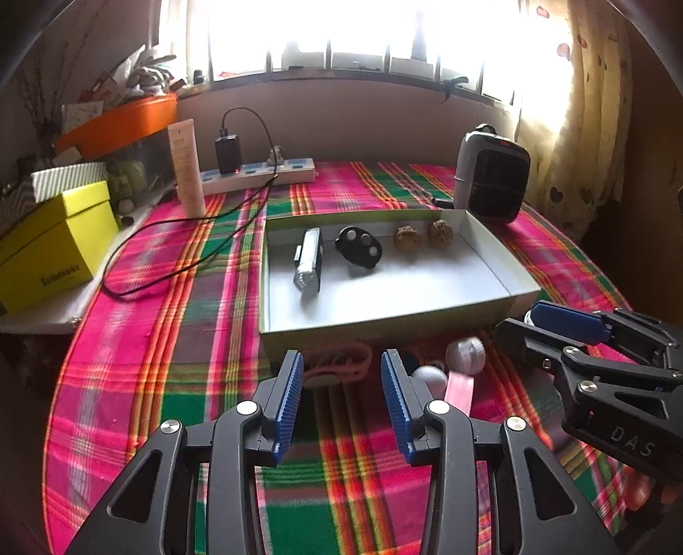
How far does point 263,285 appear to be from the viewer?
196 mm

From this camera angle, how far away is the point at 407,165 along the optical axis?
53.6 cm

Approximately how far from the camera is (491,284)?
0.243 meters

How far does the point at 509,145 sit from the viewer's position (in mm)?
266

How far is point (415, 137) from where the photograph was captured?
56.3 centimetres

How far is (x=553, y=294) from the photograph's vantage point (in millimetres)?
237

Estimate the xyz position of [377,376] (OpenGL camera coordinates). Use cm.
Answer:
(2.5, -5.9, -17.3)

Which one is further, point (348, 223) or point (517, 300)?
point (348, 223)

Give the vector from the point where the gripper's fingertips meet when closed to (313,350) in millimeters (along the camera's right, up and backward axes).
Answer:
(-18, -5, -39)

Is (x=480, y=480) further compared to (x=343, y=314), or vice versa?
(x=343, y=314)

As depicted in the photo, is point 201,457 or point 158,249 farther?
point 158,249

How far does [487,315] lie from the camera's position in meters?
0.191

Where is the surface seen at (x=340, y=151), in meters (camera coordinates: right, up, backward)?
(-0.001, 0.330, -0.567)

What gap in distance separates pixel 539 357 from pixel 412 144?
631 millimetres

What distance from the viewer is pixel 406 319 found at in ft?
0.557

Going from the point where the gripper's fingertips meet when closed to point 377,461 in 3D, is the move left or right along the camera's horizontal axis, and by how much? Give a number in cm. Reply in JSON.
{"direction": "right", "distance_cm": 2.2}

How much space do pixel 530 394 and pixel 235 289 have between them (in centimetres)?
27.0

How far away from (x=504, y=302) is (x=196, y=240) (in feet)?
1.105

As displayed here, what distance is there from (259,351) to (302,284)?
0.068m

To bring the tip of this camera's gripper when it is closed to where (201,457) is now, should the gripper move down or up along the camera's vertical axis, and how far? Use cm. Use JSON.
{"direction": "down", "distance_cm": 1.8}

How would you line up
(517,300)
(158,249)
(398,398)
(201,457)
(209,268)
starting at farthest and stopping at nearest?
(158,249)
(209,268)
(517,300)
(398,398)
(201,457)

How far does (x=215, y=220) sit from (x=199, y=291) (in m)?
0.146

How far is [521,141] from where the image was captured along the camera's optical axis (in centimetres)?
53.4

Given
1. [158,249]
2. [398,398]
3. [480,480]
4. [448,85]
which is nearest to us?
[398,398]

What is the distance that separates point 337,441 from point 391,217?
0.748ft

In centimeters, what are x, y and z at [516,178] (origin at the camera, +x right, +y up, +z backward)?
(24.7, 15.8, -28.6)

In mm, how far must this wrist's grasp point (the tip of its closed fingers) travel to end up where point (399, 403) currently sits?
52
